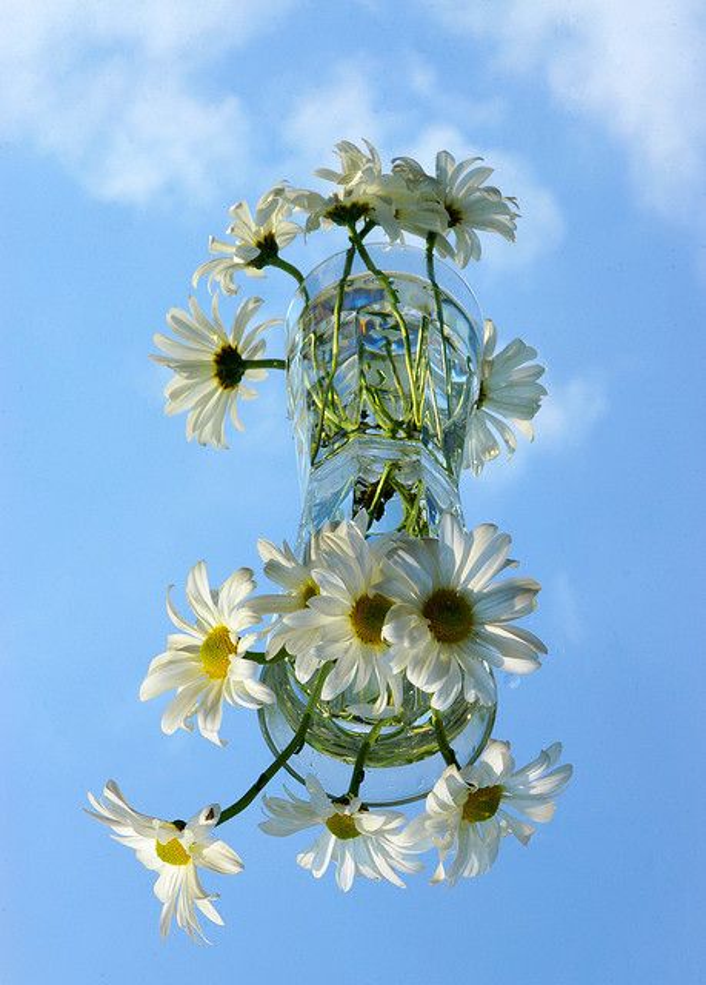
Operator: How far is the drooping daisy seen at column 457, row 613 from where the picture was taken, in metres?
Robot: 0.759 m
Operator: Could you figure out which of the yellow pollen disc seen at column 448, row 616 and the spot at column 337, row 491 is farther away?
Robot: The spot at column 337, row 491
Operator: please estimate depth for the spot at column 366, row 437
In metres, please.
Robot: 0.903 m
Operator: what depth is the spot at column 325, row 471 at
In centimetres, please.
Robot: 89.9 cm
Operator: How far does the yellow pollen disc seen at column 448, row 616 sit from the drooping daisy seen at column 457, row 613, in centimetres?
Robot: 0.4 cm
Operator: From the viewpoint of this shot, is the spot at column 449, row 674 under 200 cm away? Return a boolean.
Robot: True
